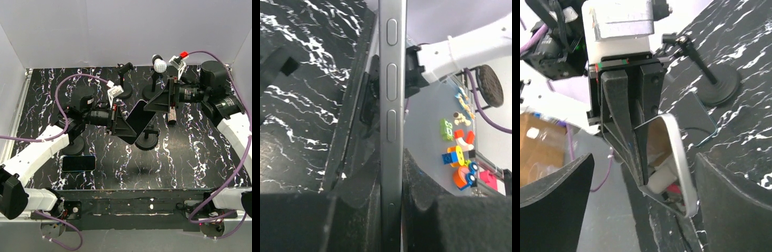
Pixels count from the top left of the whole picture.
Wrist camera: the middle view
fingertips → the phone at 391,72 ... 77 millimeters
